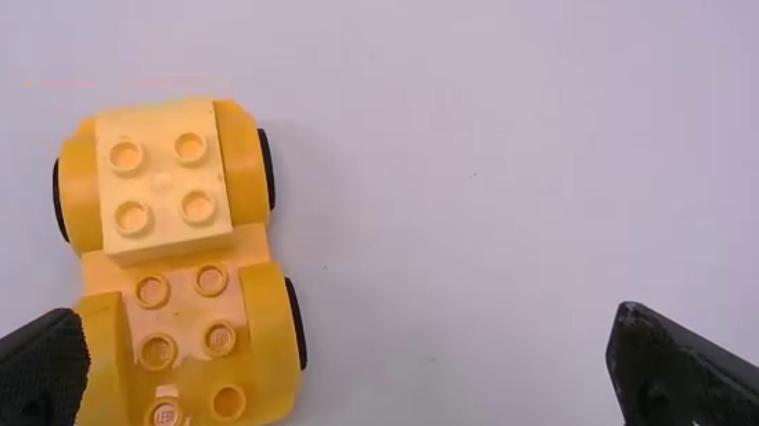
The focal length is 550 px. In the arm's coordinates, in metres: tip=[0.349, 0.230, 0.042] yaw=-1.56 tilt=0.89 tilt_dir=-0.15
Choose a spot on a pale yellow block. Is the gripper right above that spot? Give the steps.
Pale yellow block: pixel (161, 166)
Spot straight below the gripper: (309, 351)
Offset right in the picture ≈ -0.042 m
Offset up in the picture ≈ 0.043 m
Picture right, in the arm's axes = (cos(yaw), sin(yaw)) = (cos(-1.56), sin(-1.56)) = (0.011, -1.000)
Picture up, in the arm's axes = (-sin(yaw), cos(yaw)) = (1.000, 0.011)
Move = offset right * picture right + offset up * picture up = -0.042 * (0.011, -1.000) + 0.043 * (1.000, 0.011) = (0.043, 0.042) m
Target = tip + move = (0.349, 0.230) + (0.043, 0.042) = (0.392, 0.272) m
Length of the move = sqrt(0.043^2 + 0.042^2) = 0.060 m
Lined up (within 0.02 m)? 0.060 >= 0.02, so no
